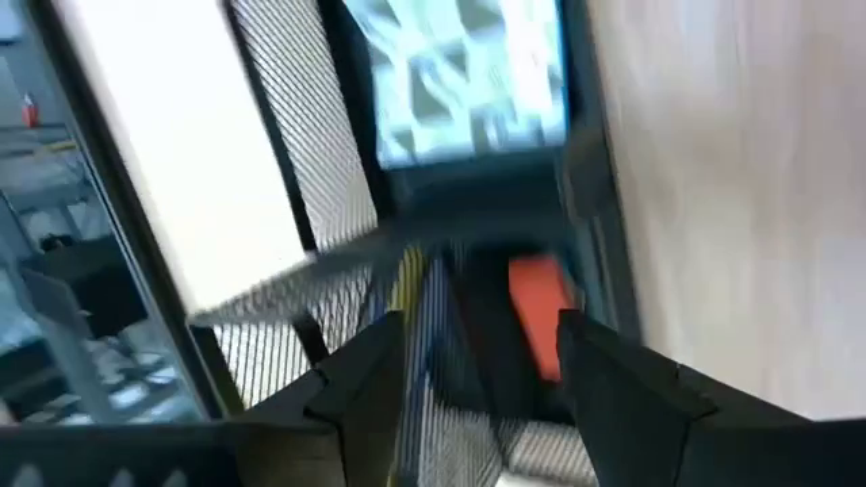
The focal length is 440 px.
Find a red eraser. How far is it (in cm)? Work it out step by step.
Pixel: (537, 314)
Edges: (523, 325), (574, 305)
Size in the image = √((574 - 523)² + (325 - 305)²) = 55 px
Real size ≈ 2.2 cm
Depth = focal length × real size / size in the image = 440 × 2.2 / 55 = 17.6 cm
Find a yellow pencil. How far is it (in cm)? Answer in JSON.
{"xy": [405, 276], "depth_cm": 15.0}
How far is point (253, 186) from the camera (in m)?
0.258
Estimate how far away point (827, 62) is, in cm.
10.9
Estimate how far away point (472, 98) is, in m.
0.152
